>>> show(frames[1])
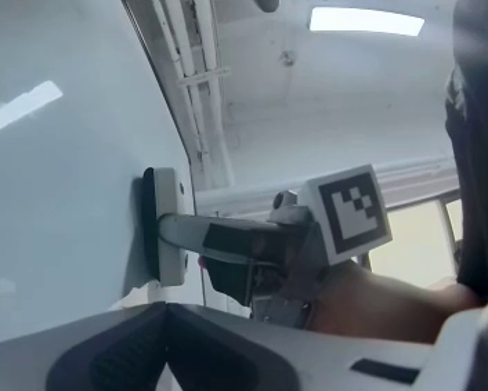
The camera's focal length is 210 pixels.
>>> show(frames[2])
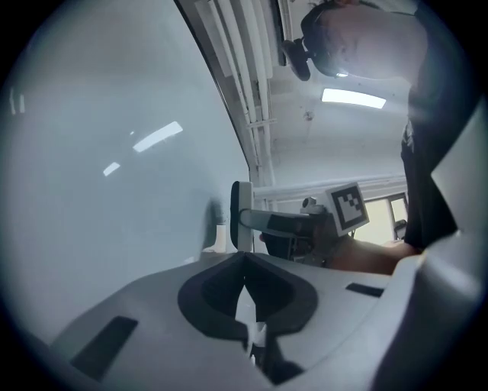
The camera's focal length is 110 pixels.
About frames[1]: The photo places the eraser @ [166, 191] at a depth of 17.2 cm.
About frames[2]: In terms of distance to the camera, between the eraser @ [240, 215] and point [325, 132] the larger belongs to point [325, 132].
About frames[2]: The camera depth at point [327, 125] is 208.0 cm.
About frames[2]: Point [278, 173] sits 239.6 cm from the camera.
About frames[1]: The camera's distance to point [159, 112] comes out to 34.8 cm.
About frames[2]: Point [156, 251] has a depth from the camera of 7.7 cm.
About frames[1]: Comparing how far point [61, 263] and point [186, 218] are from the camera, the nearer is point [61, 263].
